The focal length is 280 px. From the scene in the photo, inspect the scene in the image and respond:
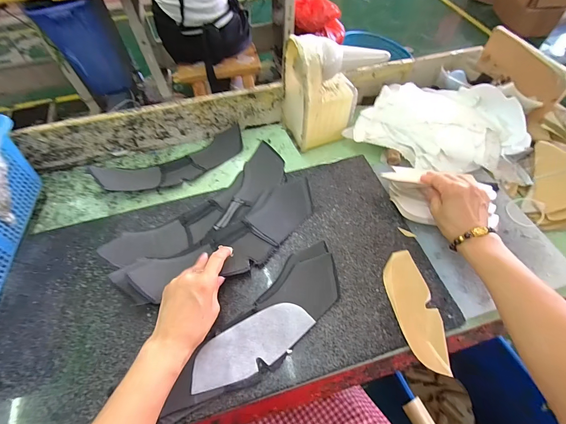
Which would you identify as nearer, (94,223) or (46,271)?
(46,271)

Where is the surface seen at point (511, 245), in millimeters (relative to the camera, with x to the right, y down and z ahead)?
(363, 53, 448)

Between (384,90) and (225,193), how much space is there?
42.0 cm

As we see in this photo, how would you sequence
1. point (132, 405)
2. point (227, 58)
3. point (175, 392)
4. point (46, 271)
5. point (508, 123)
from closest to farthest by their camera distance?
point (132, 405) < point (175, 392) < point (46, 271) < point (508, 123) < point (227, 58)

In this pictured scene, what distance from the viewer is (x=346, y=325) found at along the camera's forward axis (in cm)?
38.6

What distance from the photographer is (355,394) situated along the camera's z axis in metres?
0.48

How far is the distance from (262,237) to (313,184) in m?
0.15

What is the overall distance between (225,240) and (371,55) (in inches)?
17.26

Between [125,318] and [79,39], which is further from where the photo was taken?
[79,39]

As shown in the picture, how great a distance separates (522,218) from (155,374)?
0.58 m

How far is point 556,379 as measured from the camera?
10.65 inches

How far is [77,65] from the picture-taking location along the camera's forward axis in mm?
1494

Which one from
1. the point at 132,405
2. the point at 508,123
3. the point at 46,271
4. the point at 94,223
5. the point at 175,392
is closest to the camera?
the point at 132,405

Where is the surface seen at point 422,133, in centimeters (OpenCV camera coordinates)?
(26.6, -14.9, 53.8)

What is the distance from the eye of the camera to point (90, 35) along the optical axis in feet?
4.47

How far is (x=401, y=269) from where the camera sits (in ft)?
1.36

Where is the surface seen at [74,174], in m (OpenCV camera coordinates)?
(-0.442, -0.079, 0.598)

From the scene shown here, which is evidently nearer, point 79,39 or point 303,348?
point 303,348

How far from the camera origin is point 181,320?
0.32m

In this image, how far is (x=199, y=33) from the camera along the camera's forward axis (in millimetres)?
1146

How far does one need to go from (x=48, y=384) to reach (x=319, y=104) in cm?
57.6

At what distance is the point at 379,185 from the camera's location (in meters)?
0.52

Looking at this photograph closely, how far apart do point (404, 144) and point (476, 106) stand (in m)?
0.20
